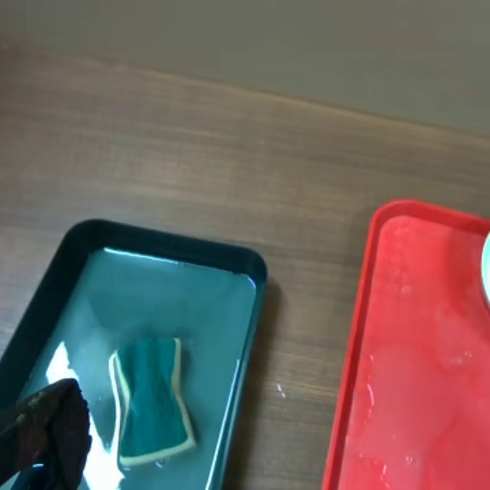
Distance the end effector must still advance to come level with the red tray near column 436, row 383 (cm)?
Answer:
23.7
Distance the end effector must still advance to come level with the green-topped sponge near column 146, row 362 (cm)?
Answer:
20.6
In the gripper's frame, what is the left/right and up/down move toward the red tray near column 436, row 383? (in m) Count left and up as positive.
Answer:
[-0.118, -0.219]
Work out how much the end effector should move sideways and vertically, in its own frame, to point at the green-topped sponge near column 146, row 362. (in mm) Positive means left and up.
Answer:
[130, -168]
